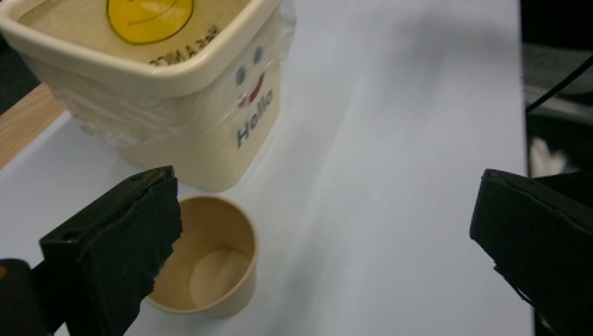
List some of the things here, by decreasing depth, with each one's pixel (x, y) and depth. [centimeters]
1. brown paper cup: [210, 270], 25.0 cm
2. clear plastic bag: [116, 114], 21.9 cm
3. beige plastic bin: [202, 101], 19.4 cm

